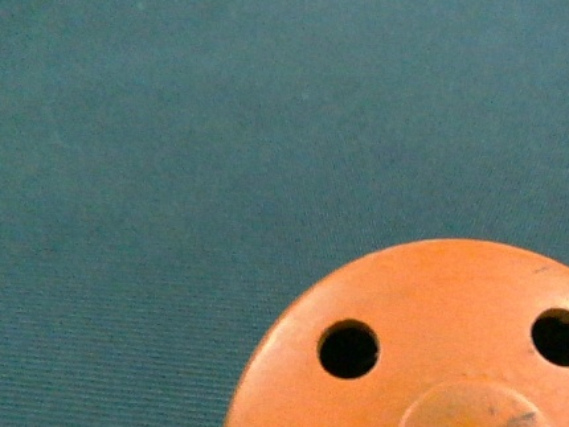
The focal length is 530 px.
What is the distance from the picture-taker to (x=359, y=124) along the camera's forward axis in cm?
29.8

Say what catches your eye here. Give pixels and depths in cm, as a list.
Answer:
- orange cap (484, 419): 6.1 cm

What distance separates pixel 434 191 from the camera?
25.3 centimetres

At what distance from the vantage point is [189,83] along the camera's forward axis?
1.155 feet

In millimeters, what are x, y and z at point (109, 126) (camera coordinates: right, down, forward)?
(-101, -50, 330)

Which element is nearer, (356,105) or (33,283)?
(33,283)

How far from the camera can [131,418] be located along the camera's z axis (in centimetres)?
19.6

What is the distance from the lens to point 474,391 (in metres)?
0.06

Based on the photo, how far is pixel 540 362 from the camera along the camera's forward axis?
0.06 metres

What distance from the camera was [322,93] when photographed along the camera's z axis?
324 mm

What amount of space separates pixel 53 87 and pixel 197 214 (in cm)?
16.9

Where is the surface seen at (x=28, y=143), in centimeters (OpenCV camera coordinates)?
(-14.6, -3.9, 32.9)

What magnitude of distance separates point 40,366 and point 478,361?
201 millimetres

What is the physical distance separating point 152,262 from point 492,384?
20.4 cm

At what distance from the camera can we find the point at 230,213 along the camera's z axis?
26.3 cm

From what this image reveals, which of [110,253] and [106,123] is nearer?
[110,253]

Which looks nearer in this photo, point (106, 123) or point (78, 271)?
point (78, 271)

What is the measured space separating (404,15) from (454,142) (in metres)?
0.14
